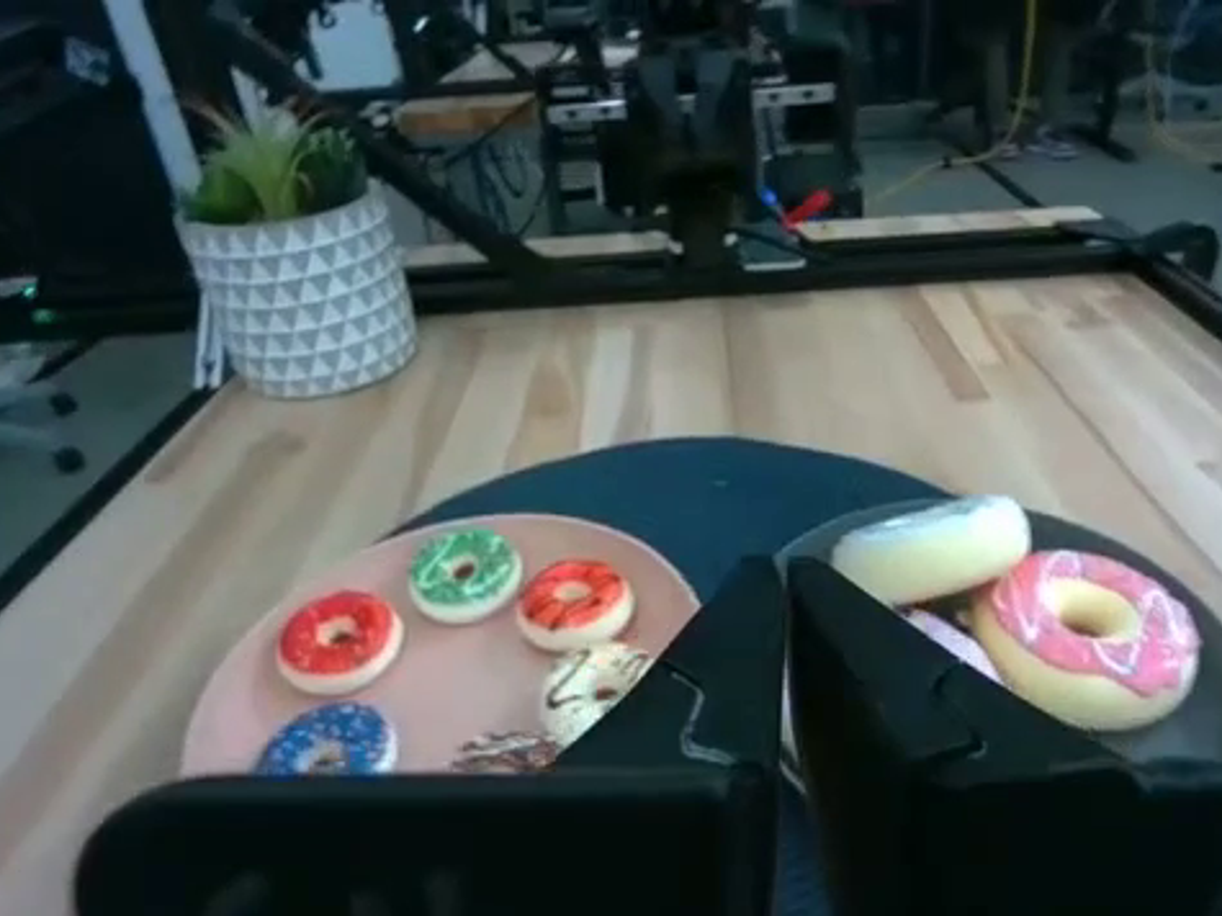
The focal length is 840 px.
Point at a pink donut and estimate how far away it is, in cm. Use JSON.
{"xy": [1089, 639], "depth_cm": 31.2}
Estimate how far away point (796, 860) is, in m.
0.28
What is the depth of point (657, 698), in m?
0.07
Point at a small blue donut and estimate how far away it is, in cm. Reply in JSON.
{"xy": [335, 742], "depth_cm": 30.1}
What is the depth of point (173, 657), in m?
0.38
